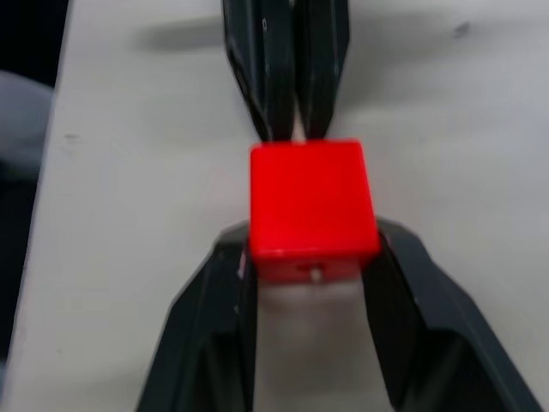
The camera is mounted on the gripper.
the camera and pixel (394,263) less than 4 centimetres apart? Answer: No
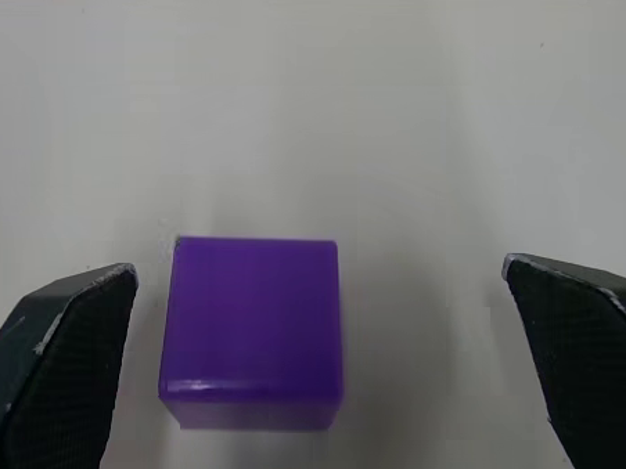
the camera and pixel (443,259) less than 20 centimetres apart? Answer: Yes
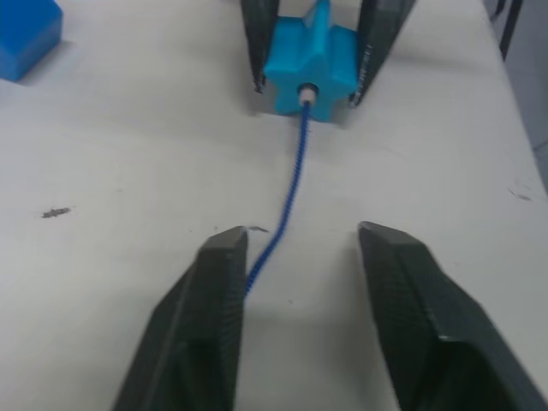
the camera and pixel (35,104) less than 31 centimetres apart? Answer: Yes
